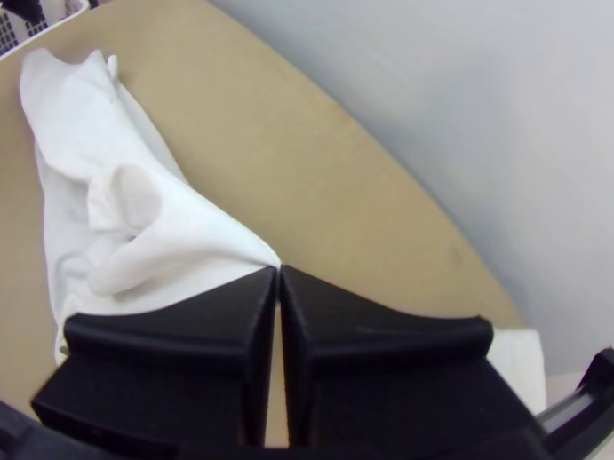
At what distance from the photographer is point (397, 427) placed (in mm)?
32

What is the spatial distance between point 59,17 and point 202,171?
2.979 feet

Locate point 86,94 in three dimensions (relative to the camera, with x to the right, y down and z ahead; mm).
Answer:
(-311, -184, 317)

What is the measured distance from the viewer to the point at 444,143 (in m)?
0.461

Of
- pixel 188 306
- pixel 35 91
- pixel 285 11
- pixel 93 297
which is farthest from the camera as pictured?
pixel 285 11

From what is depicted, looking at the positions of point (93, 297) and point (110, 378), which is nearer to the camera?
point (110, 378)

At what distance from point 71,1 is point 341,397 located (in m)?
1.017

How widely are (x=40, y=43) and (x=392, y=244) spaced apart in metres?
0.803

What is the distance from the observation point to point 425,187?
548mm

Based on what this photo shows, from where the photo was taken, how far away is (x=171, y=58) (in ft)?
1.431

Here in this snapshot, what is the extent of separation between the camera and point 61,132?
0.961 ft

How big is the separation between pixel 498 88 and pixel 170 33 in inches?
23.01

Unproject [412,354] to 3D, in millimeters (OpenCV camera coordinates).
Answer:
(16, 19, 41)

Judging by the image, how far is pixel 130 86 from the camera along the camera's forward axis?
39.5cm

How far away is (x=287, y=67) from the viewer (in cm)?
49.7

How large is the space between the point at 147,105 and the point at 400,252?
0.444 meters

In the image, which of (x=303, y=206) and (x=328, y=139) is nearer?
(x=303, y=206)

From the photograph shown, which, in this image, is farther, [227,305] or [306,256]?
[306,256]

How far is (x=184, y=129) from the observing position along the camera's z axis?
1.310 ft

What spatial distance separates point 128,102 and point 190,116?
0.107 m

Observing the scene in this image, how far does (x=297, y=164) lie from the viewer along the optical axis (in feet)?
1.417

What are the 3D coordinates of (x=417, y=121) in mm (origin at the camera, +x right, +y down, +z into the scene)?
(189, -177, 468)

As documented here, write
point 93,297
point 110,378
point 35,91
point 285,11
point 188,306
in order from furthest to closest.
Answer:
1. point 285,11
2. point 35,91
3. point 93,297
4. point 188,306
5. point 110,378
